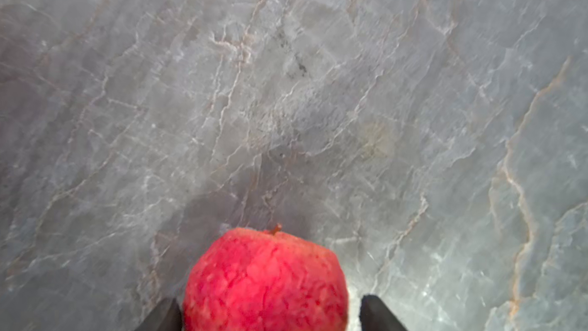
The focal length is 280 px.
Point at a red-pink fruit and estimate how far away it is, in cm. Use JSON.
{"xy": [266, 293], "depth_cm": 7.6}
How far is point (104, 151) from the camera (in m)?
0.128
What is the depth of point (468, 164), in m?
0.146
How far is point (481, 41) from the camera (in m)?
0.155
